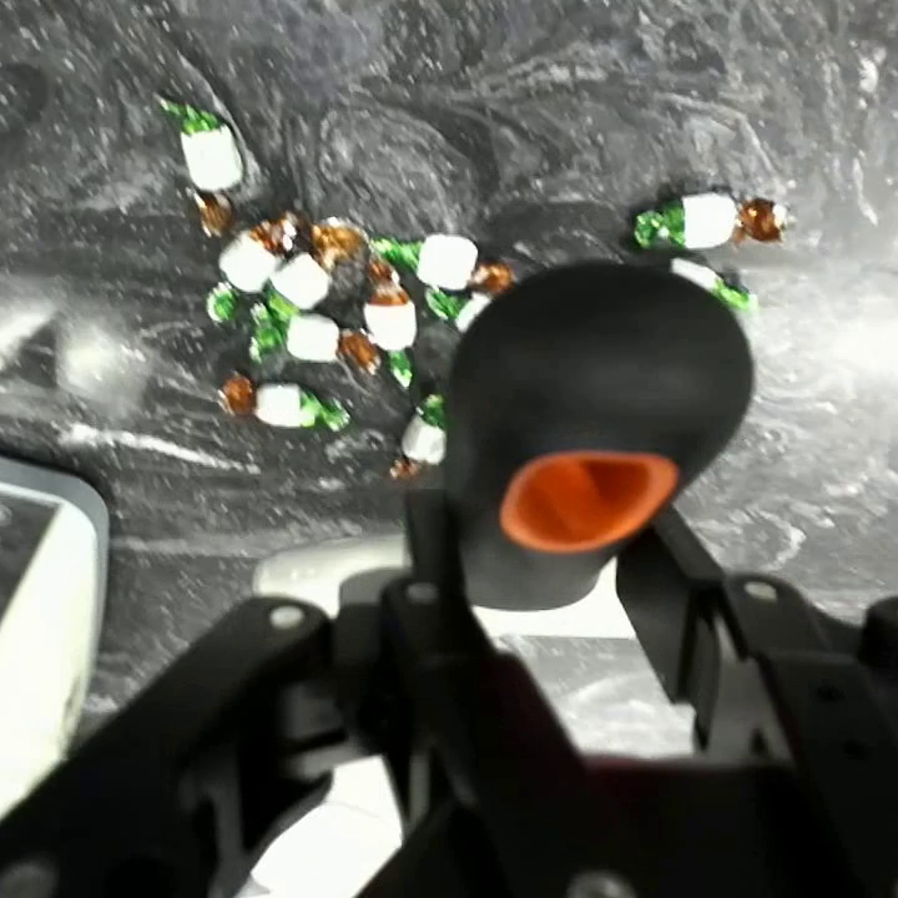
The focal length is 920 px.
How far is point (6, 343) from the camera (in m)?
0.424
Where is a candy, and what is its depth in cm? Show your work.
Pixel: (212, 154)
Edge pixels: (191, 106), (225, 189)
Apparent span = sqrt((225 - 191)^2 + (189 - 106)^2) = 90 px
Physical span: about 3.3 cm
Depth = focal length * physical span / apparent span = 920 * 3.3 / 90 = 33.7 cm
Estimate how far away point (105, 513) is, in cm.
47.3
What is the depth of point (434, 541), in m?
0.145
